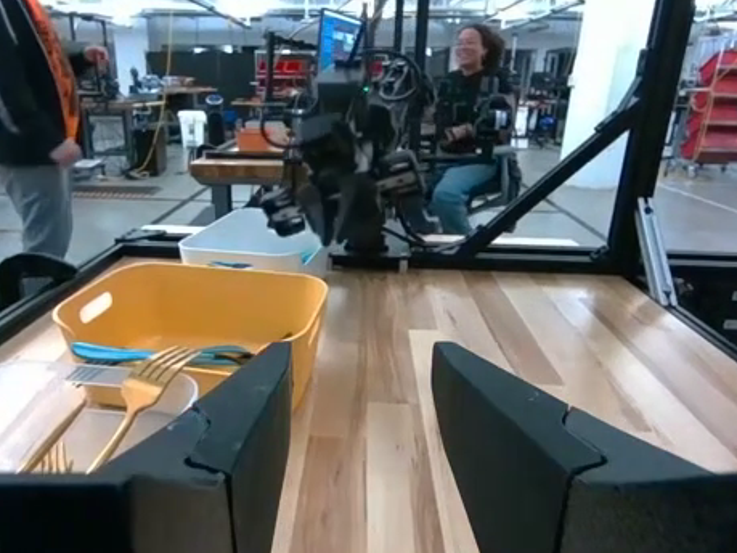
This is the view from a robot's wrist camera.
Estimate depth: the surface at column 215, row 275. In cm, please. 49.2 cm
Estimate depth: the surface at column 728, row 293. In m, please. 0.772 m
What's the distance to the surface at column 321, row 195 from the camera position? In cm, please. 57.2 cm
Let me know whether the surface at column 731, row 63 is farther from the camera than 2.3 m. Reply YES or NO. YES
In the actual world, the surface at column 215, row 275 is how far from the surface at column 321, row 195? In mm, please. 153 mm
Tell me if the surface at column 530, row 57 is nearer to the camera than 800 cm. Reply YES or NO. YES
